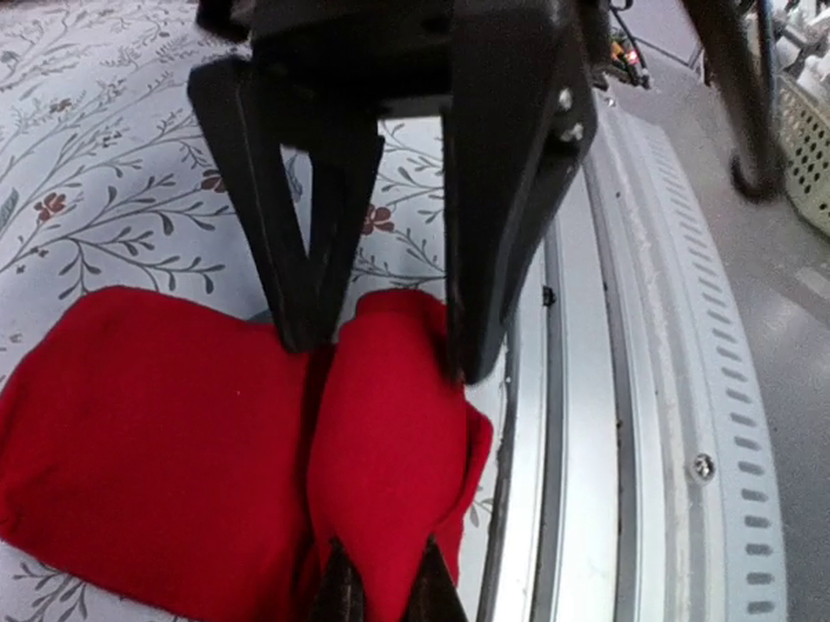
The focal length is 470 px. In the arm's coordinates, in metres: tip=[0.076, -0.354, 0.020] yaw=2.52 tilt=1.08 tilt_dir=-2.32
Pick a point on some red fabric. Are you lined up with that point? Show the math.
Red fabric: pixel (155, 455)
Spot straight below the gripper: (386, 562)
Offset right in the image ≈ -0.057 m
Offset up in the image ≈ 0.022 m
Image right, in the arm's axes = (cos(yaw), sin(yaw)) = (cos(2.52), sin(2.52)) = (-0.813, 0.582)
Image up, in the arm's axes = (-sin(yaw), cos(yaw)) = (-0.582, -0.813)
Move = offset right × image right + offset up × image up = -0.057 × (-0.813, 0.582) + 0.022 × (-0.582, -0.813) = (0.034, -0.051) m
Goal = tip + move = (0.076, -0.354) + (0.034, -0.051) = (0.110, -0.405) m
Distance to move = √(0.034² + (-0.051)²) = 0.061 m
Lined up (within 0.02 m)? 0.061 ≥ 0.02, so no
